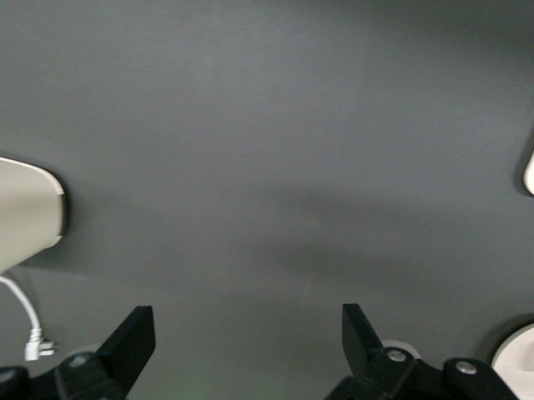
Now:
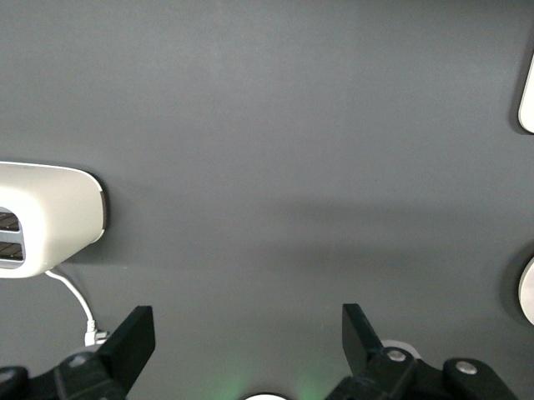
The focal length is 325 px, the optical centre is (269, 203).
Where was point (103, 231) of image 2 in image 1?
[61, 236]
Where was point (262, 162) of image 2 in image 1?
[243, 186]
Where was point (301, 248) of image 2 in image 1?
[274, 282]
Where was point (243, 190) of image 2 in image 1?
[219, 213]
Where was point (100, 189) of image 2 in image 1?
[60, 192]
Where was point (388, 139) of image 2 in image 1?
[383, 181]
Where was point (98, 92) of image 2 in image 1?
[70, 85]
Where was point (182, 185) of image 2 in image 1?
[153, 199]
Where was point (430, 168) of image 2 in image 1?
[423, 217]
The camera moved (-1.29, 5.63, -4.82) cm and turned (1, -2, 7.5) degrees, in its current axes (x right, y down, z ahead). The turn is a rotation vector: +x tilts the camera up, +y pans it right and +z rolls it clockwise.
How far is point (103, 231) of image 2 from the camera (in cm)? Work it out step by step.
Match in image 1: (61, 236)
Lens distortion: small
Corrected for the turn = (61, 236) rotated by (-1, 2, -7.5) degrees = (82, 267)
Parallax in y = 267 - 231 = 36 px
Pixels from centre = 267 - 203 = 64 px
Depth = (focal length * move down - pixels from centre * move ahead) / parallax = (325 * 5.63 - 64 * (-4.82)) / 36 = (1829.75 - (-308.48)) / 36 = 2138.23 / 36 = 59.4 cm
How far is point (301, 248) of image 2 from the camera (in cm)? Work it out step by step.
Match in image 1: (274, 282)
Lens distortion: small
Corrected for the turn = (274, 282) rotated by (-1, 2, -7.5) degrees = (296, 286)
Parallax in y = 286 - 248 = 38 px
Pixels from centre = 286 - 203 = 83 px
Depth = (focal length * move down - pixels from centre * move ahead) / parallax = (325 * 5.63 - 83 * (-4.82)) / 38 = (1829.75 - (-400.06)) / 38 = 2229.81 / 38 = 58.7 cm
